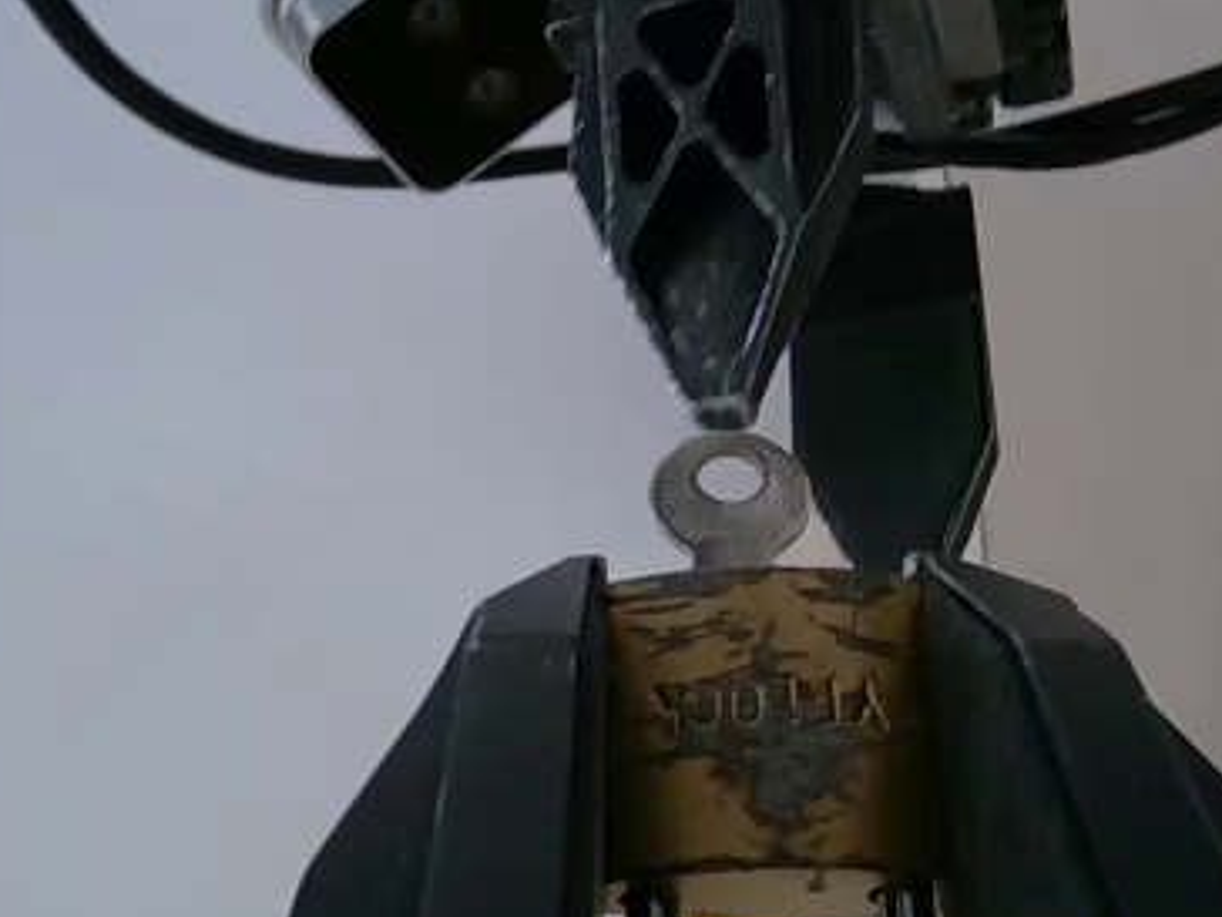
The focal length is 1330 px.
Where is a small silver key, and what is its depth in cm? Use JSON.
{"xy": [733, 532], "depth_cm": 10.1}
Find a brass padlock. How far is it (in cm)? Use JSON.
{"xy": [770, 784], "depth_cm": 8.6}
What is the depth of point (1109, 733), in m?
0.07
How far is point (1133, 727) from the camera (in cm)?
7.2
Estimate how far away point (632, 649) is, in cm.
9.0
